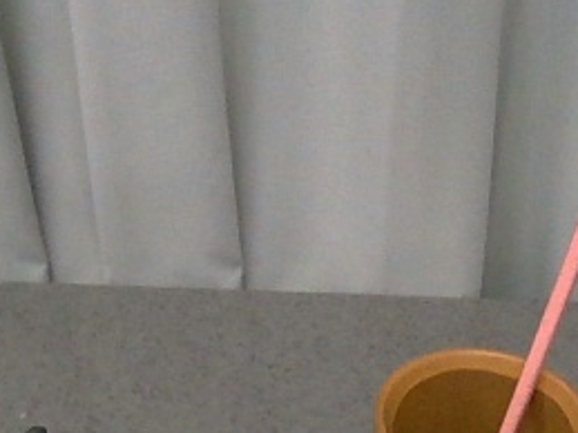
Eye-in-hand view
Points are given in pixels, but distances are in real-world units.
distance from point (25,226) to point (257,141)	6.9 in
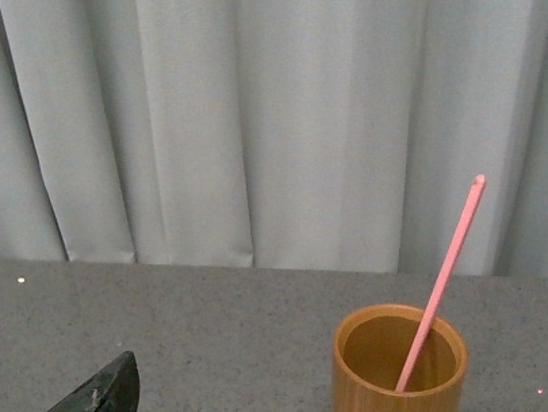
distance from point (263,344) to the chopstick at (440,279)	9.0 in
